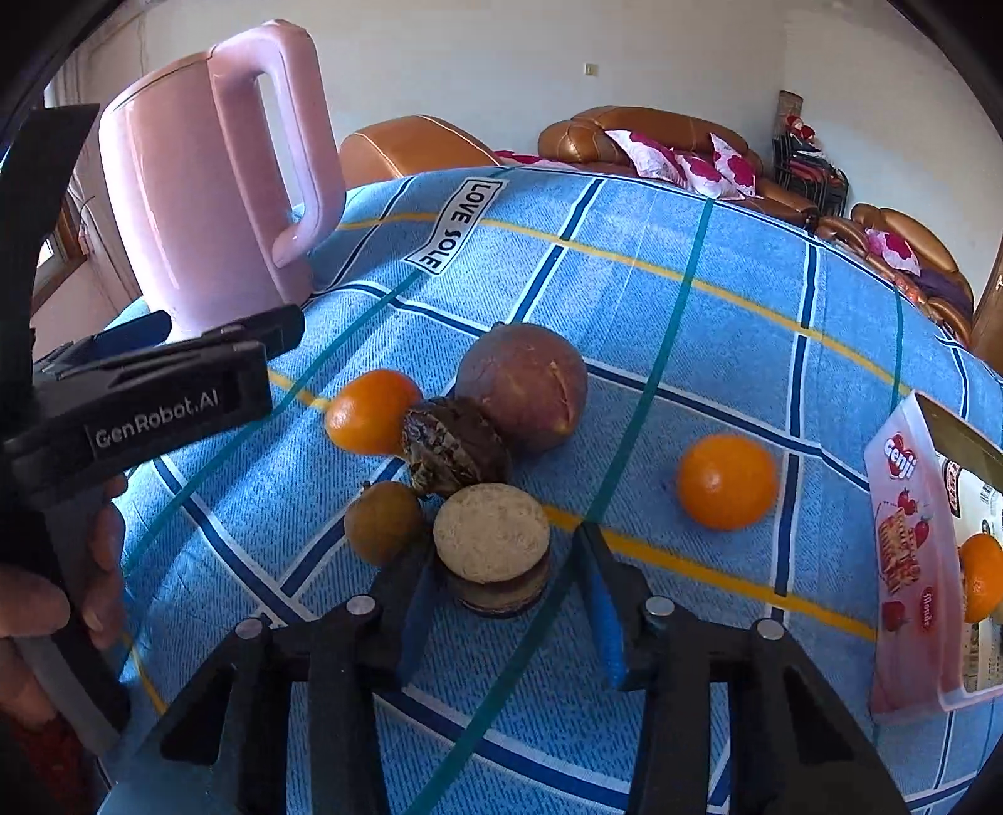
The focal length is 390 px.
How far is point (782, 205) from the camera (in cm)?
188.1
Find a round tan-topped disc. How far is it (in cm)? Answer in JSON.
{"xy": [493, 541], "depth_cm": 9.9}
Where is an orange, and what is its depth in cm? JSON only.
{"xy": [370, 411], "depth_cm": 13.6}
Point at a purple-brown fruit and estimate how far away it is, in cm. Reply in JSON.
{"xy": [524, 385], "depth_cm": 11.9}
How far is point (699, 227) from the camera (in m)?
0.194
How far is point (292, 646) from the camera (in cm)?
6.4
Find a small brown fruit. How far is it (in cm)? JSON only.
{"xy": [383, 521], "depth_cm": 11.0}
